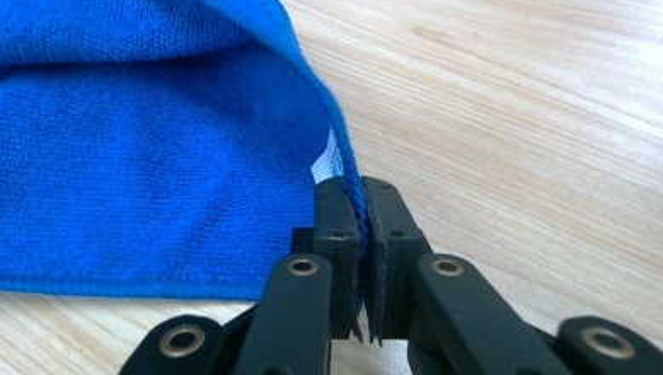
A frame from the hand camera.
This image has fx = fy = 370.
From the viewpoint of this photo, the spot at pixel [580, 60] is 7 inches away.
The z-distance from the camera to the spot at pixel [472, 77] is 6 inches.
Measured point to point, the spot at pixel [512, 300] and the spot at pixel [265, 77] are 5 inches apart.
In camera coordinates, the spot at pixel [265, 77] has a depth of 6 inches.
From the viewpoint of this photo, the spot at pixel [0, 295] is 4 inches away.
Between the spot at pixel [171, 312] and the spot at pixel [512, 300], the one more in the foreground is the spot at pixel [171, 312].
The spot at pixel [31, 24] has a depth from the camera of 5 inches.
